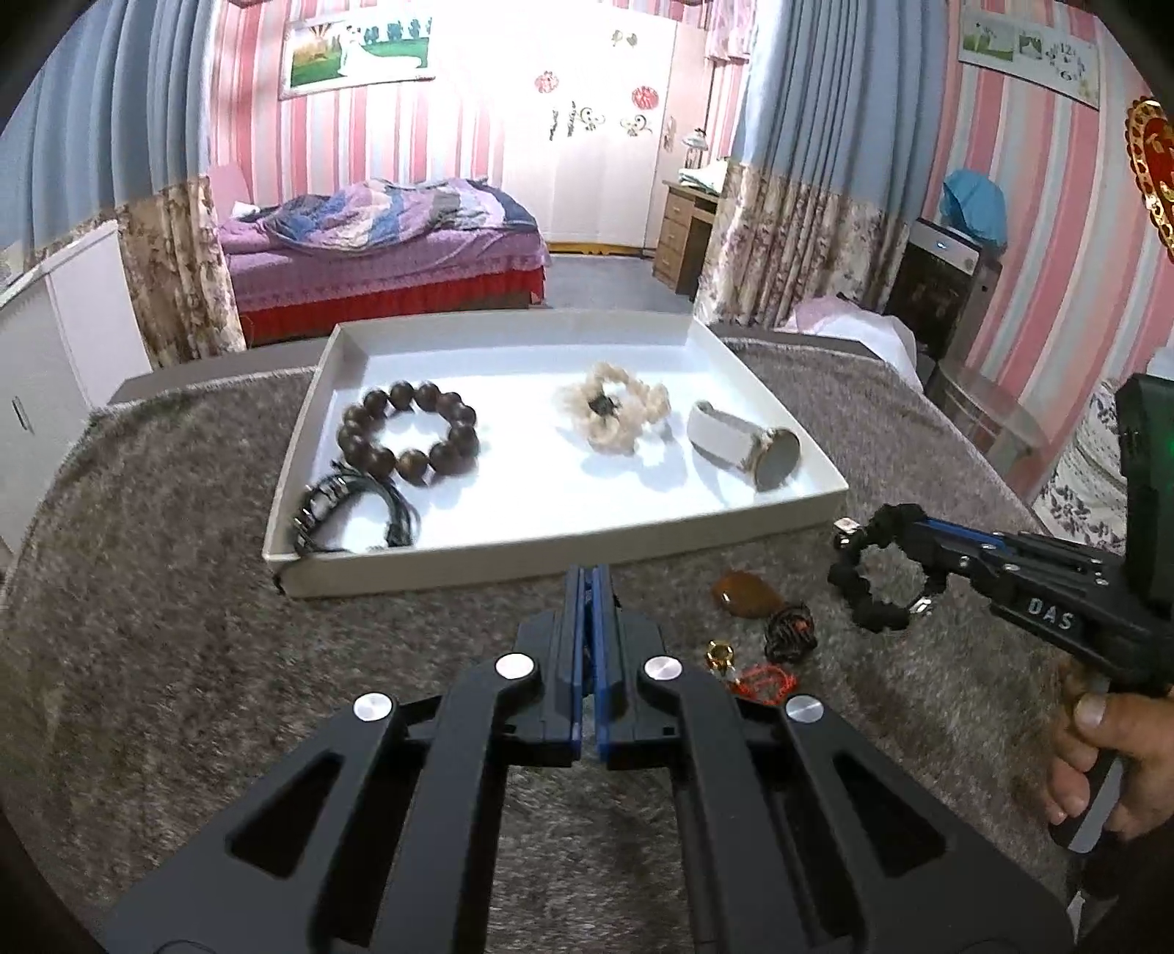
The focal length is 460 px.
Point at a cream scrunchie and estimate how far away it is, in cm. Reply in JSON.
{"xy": [613, 432], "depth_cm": 29.5}
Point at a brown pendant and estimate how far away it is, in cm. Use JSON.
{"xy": [743, 594], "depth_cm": 21.9}
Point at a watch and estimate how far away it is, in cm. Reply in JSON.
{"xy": [760, 452], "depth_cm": 27.0}
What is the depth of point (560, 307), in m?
2.42
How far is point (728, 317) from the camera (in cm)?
165.3
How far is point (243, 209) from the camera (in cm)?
230.6
